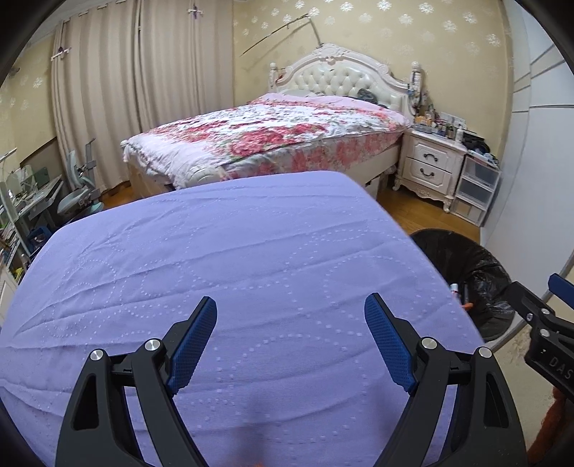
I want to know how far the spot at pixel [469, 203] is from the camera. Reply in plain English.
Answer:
The z-distance from the camera to the spot at pixel [469, 203] is 130.1 centimetres.
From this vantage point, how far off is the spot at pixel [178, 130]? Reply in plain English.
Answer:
The spot at pixel [178, 130] lies at roughly 103.7 centimetres from the camera.
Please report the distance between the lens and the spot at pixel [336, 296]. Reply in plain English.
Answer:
The distance from the camera to the spot at pixel [336, 296] comes out to 20.0 centimetres.
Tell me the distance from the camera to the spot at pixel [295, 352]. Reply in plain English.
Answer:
Looking through the camera, the spot at pixel [295, 352] is about 15.9 centimetres away.
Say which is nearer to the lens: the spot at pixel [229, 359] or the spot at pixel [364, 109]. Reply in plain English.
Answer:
Comparing the spot at pixel [229, 359] and the spot at pixel [364, 109], the smaller distance from the camera belongs to the spot at pixel [229, 359].
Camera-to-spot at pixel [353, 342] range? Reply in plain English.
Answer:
The spot at pixel [353, 342] appears at a camera distance of 16.3 centimetres.
